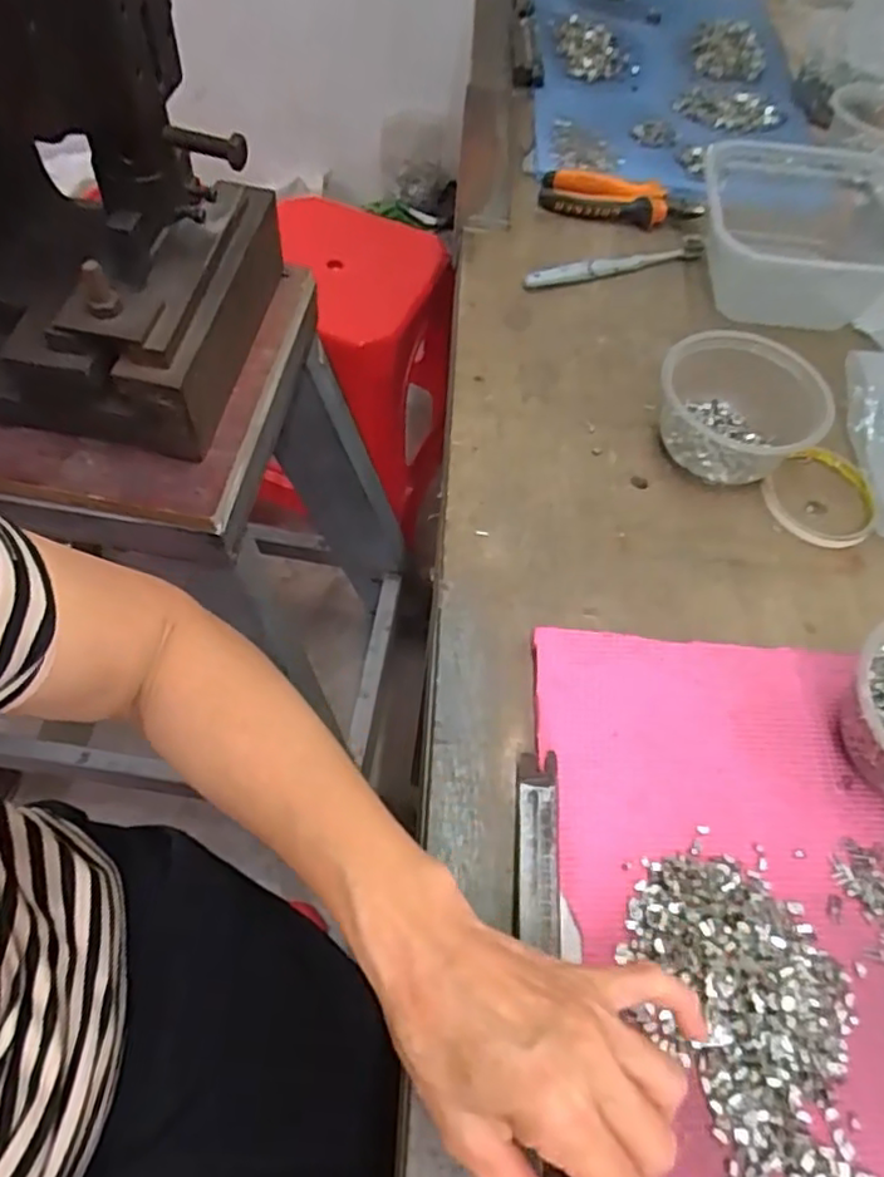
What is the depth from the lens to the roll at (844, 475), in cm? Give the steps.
Opposite edges: (763, 498), (874, 499)
Actual size across the line of sight ≈ 8.0 cm
Apparent size = √((874 − 763)² + (499 − 498)²) = 111 px
Focal length ≈ 730 px
Distance = focal length × actual size ÷ apparent size = 730 × 8.0 ÷ 111 = 52.6 cm
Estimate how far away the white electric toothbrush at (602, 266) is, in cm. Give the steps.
Opposite edges: (522, 284), (704, 244)
Actual size across the line of sight ≈ 16.4 cm
Apparent size = √((704 − 522)² + (284 − 244)²) = 186 px
Distance = focal length × actual size ÷ apparent size = 730 × 16.4 ÷ 186 = 64.4 cm
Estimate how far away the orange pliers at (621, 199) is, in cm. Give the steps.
Opposite edges: (540, 186), (704, 213)
Actual size across the line of sight ≈ 15.6 cm
Apparent size = √((704 − 540)² + (213 − 186)²) = 166 px
Distance = focal length × actual size ÷ apparent size = 730 × 15.6 ÷ 166 = 68.6 cm
